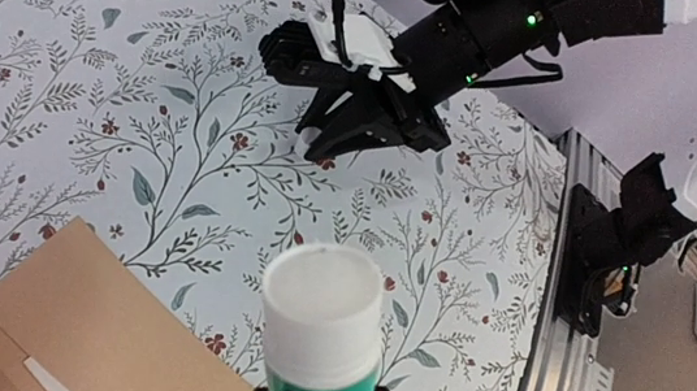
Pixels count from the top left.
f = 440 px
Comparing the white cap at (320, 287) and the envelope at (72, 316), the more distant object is the envelope.
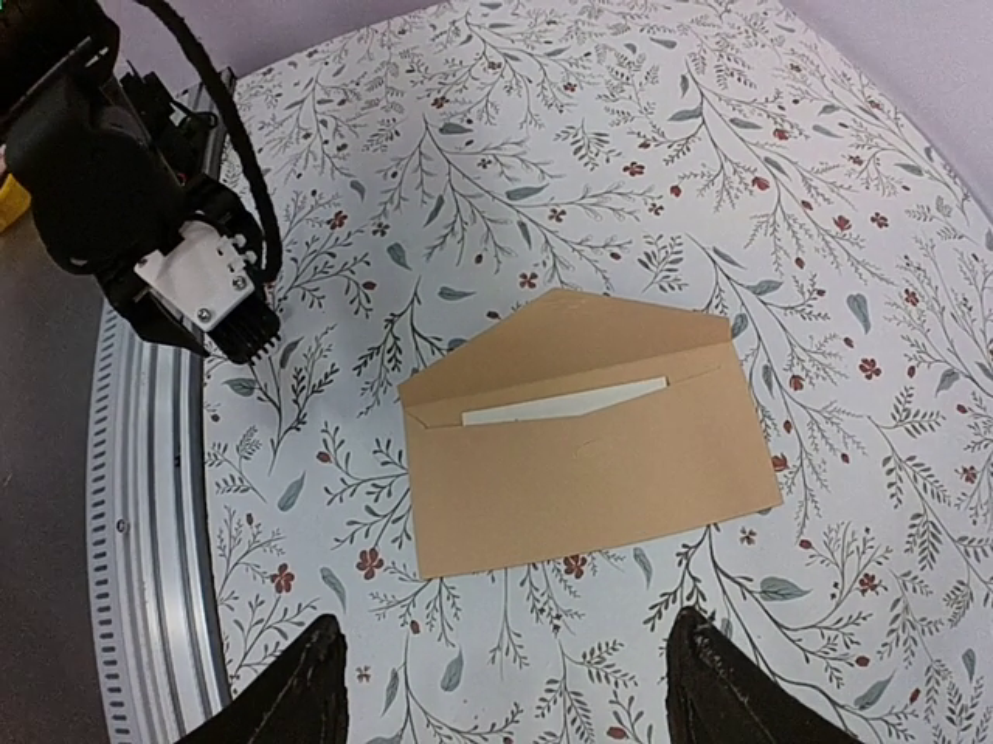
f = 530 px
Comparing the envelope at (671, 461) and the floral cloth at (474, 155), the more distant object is the floral cloth.
